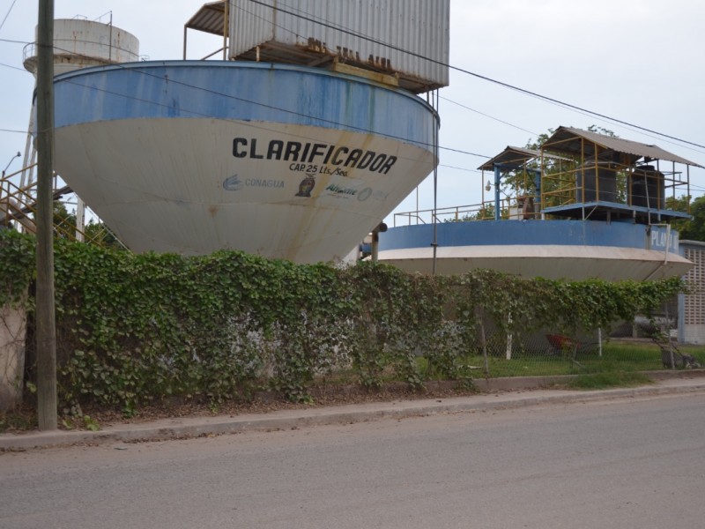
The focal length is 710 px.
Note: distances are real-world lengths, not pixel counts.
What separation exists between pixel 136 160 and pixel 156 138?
74 cm

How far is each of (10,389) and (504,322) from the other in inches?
366

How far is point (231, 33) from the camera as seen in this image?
16.1 m

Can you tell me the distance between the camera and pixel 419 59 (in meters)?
16.8

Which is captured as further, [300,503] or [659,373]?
[659,373]

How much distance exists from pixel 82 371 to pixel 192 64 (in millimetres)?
6949

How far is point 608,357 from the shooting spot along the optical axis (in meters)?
18.0

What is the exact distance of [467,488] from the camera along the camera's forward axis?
6719 mm

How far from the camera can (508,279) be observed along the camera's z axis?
14.7 meters

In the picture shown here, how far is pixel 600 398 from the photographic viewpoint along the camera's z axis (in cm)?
1439

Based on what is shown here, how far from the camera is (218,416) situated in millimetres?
10445

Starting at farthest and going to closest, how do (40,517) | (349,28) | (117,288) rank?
(349,28), (117,288), (40,517)

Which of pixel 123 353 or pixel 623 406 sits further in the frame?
pixel 623 406

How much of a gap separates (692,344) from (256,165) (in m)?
21.8

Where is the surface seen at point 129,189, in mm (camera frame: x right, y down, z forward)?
(-4683, -1561, 14797)

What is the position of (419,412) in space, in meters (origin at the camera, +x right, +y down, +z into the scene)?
(1.13, 2.48, 11.86)

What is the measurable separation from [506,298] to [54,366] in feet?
29.0

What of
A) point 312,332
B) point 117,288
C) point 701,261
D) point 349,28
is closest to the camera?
point 117,288

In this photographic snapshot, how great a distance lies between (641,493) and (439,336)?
722cm

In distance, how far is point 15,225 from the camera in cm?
2317

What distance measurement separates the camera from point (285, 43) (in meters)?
14.6

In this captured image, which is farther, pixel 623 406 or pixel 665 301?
pixel 665 301

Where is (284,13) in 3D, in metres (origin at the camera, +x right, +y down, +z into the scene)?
(-1.41, -5.18, 14.57)
